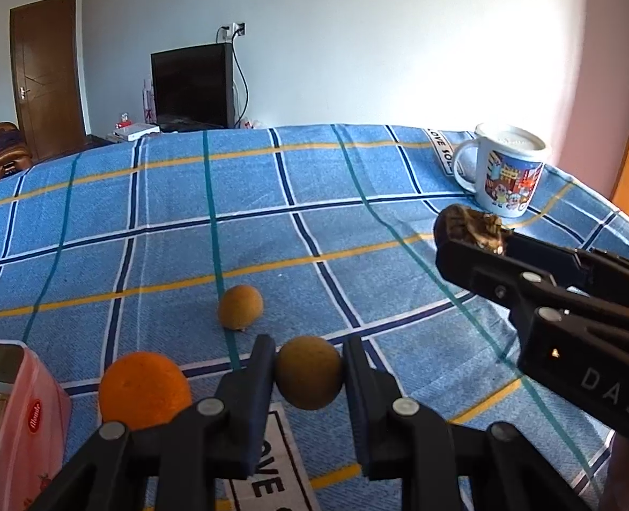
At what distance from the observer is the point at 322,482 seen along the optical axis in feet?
0.394

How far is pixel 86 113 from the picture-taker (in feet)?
10.171

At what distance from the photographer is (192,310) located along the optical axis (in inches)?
8.00

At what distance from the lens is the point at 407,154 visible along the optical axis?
0.383 m

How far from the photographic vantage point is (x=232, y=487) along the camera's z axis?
0.114 meters

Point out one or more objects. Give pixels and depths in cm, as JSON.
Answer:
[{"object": "small round tan fruit", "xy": [310, 372], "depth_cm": 10.2}, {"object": "orange", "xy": [143, 391], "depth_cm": 11.8}, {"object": "dark screen", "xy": [193, 86], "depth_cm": 145.3}, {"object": "blue checked tablecloth", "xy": [156, 271], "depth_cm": 23.1}]

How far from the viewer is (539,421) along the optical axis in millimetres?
137

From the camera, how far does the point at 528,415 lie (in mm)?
141

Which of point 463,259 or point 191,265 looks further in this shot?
point 191,265

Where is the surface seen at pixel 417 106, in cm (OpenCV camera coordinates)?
(37.1, -53.4, 104.7)

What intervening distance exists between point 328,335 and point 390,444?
0.126 metres

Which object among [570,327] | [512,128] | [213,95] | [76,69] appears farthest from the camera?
[76,69]

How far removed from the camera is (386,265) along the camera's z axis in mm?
253

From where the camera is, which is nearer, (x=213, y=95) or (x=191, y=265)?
(x=191, y=265)

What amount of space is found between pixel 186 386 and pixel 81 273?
0.165m

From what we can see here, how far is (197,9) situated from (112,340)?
2.001 m

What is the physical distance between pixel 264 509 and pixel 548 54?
118.4 cm

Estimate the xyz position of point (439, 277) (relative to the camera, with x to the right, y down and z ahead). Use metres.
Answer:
(0.098, 0.017, 0.242)
